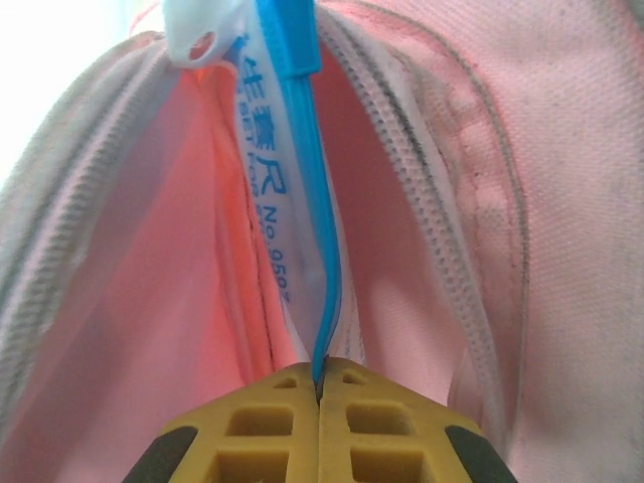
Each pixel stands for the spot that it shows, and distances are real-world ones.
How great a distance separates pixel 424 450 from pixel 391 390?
18 millimetres

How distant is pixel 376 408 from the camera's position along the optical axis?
0.234 ft

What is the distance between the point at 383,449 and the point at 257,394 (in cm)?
2.7

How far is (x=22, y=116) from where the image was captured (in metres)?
0.49

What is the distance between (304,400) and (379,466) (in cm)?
1.8

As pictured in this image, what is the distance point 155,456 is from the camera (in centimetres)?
5.6

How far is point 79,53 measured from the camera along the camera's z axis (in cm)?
49.0

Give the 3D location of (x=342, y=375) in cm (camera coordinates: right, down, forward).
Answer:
(0.5, 2.9, 8.3)

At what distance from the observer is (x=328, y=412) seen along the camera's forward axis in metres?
0.07

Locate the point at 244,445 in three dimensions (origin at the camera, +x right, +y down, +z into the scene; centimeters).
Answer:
(-1.1, 3.1, 5.9)

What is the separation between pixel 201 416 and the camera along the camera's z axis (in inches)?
2.63

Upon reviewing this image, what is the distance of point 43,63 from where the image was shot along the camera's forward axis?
475 millimetres

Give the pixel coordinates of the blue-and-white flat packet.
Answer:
(272, 191)

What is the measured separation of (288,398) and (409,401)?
2.2cm

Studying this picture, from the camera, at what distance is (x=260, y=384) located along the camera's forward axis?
7.8cm
